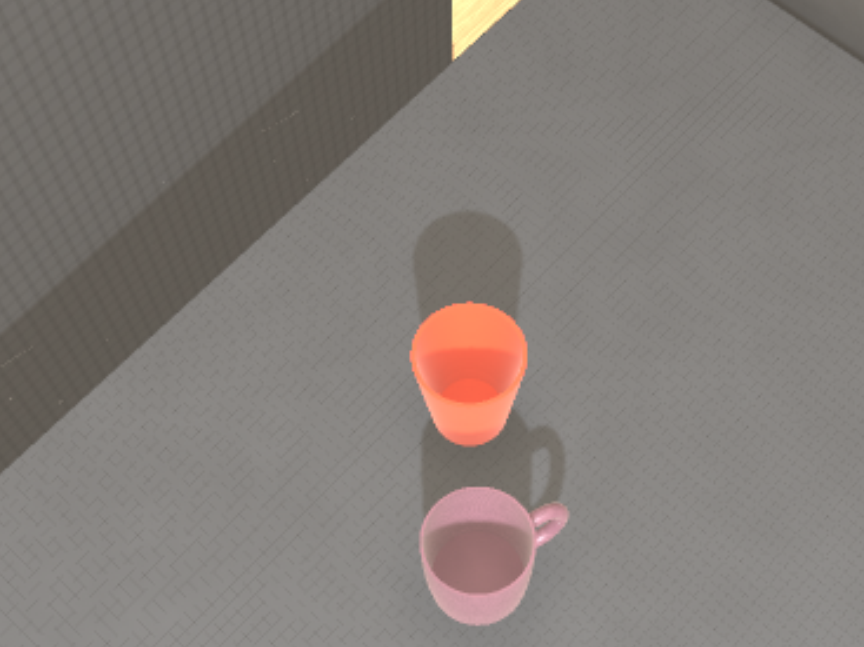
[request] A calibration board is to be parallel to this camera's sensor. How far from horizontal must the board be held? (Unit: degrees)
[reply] 27 deg.
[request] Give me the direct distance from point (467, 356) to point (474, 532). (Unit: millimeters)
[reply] 121 millimetres.
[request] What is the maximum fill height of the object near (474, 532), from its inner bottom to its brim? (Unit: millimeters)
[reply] 73 millimetres.
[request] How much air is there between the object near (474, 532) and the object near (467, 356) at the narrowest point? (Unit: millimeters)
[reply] 49 millimetres.
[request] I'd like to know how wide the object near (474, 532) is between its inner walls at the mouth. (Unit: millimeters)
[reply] 68 millimetres.
